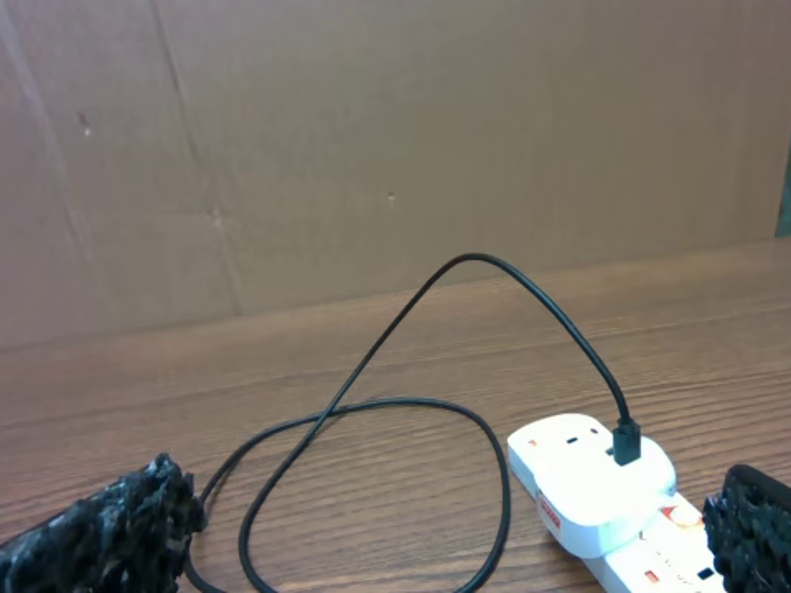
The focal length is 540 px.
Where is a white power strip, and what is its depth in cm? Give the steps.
Position in the image: (618, 518)
Opposite edges: (562, 543), (675, 478)
Span in pixels = √((675 - 562)² + (543 - 478)²) = 130 px
Actual span ≈ 6.6 cm
Depth = focal length · actual span / span in pixels = 540 · 6.6 / 130 = 27.4 cm
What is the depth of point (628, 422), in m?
0.263
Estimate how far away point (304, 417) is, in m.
0.426
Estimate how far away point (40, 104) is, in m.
0.520
